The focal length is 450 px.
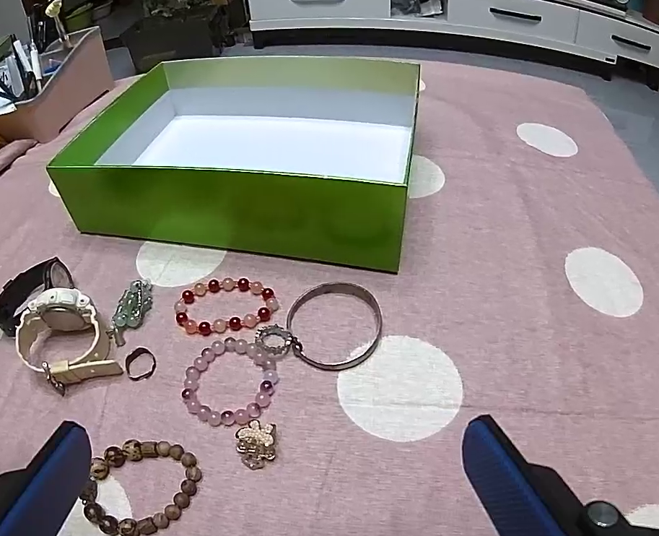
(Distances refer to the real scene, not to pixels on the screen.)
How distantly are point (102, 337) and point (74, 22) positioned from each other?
10.879 ft

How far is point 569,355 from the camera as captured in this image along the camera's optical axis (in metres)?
0.255

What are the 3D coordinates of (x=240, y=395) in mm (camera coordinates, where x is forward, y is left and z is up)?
(244, 50, -73)

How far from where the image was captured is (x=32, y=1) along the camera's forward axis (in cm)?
184.5

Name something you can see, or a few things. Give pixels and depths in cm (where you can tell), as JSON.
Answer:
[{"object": "brown bead bracelet", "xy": [142, 498]}, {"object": "pale purple bracelet", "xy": [229, 379]}, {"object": "black watch", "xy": [27, 289]}, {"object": "red bead bracelet", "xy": [225, 307]}, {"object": "empty green box", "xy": [243, 220], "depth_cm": 29.7}, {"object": "green pendant", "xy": [135, 307], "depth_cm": 27.8}]

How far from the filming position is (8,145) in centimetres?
44.8

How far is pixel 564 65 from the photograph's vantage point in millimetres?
1707

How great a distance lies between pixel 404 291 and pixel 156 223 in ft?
0.618

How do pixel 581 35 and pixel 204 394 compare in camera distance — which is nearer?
pixel 204 394

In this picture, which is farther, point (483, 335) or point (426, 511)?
point (483, 335)

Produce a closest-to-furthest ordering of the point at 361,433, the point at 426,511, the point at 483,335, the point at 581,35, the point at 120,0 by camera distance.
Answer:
the point at 426,511
the point at 361,433
the point at 483,335
the point at 581,35
the point at 120,0

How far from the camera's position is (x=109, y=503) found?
0.196 meters

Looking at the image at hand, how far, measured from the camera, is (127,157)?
402mm

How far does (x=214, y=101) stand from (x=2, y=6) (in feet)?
8.823

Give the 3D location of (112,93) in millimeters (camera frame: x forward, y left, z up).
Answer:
(562, 309, 262)

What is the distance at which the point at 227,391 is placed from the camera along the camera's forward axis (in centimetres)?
24.7

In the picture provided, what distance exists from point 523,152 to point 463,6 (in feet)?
5.125

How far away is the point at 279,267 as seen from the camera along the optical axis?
312 mm
